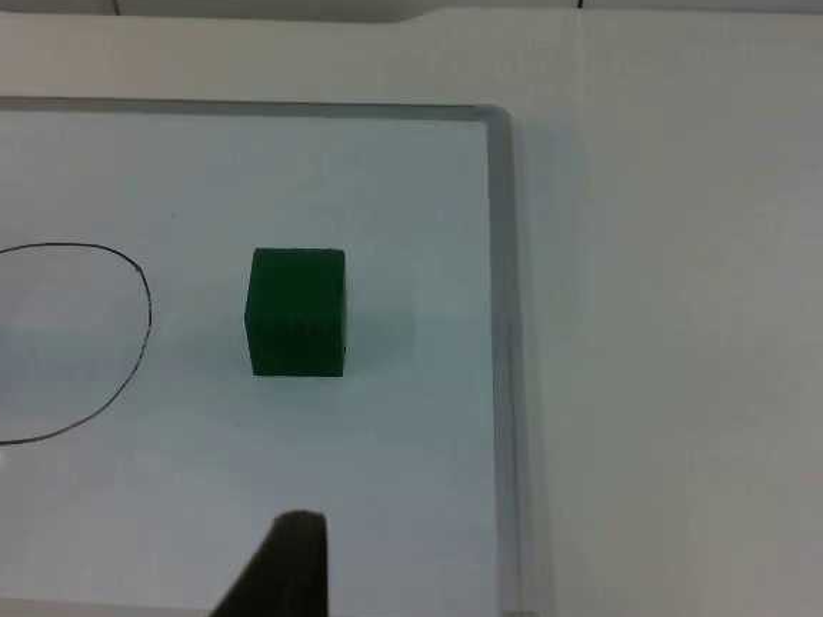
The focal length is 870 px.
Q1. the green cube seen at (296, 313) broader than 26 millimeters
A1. yes

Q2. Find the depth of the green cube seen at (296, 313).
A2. 43.5 centimeters

